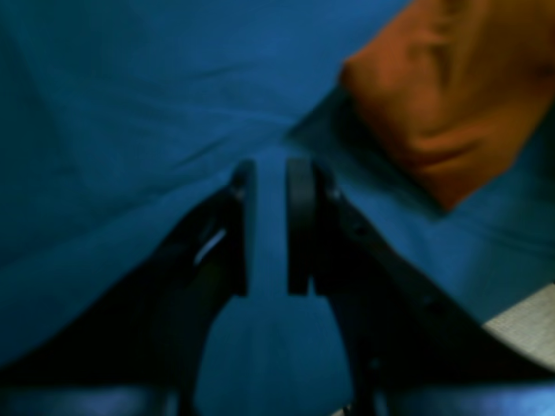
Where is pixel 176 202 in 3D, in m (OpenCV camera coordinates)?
(-0.063, -0.003, 0.196)

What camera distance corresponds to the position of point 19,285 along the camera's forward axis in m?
0.186

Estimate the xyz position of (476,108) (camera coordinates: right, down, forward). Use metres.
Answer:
(0.133, -0.067, 0.208)

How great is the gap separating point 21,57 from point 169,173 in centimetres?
11.8

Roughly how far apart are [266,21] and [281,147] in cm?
8.6

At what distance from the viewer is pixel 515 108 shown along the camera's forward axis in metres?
0.213

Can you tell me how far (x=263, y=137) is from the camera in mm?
203

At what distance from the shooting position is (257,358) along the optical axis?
0.626 feet

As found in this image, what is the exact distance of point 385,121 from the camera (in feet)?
0.638

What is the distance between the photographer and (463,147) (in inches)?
7.89

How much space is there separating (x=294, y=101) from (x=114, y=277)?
15.7cm

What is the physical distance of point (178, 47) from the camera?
20.4cm

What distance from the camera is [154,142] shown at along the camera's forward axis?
0.198 metres

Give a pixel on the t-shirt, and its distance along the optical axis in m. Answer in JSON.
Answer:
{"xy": [455, 86], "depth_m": 0.204}

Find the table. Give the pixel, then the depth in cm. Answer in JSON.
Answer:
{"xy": [51, 115], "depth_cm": 19.5}
